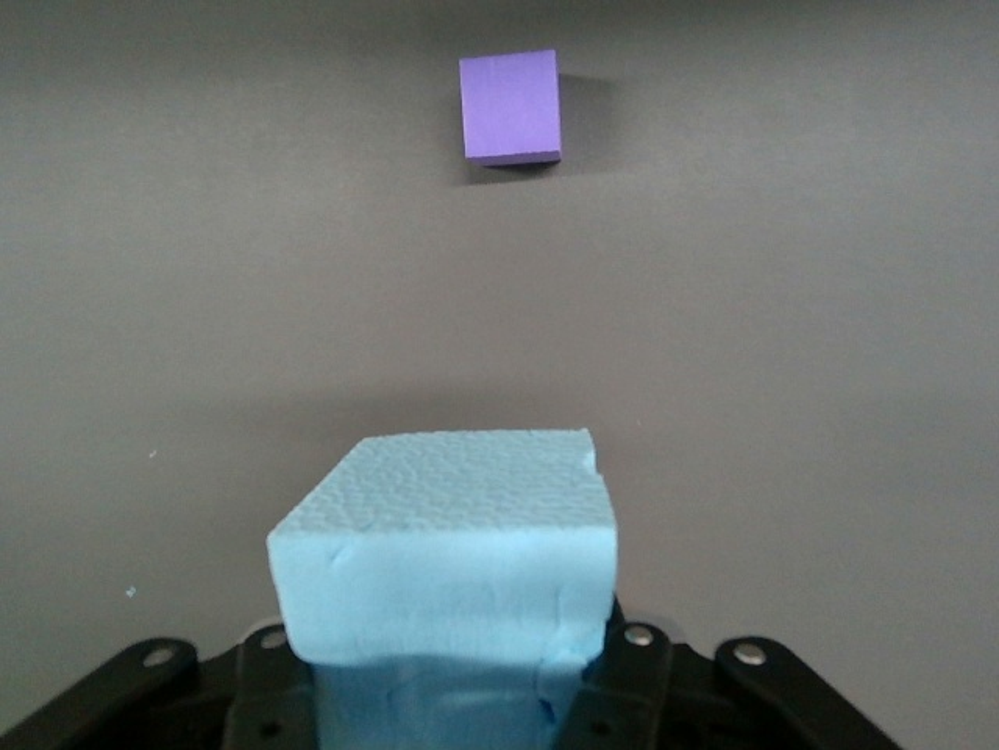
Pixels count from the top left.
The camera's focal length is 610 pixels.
The estimated width of the purple block at (511, 117) is 6.0 centimetres.
The depth at the purple block at (511, 117) is 37.8 centimetres.
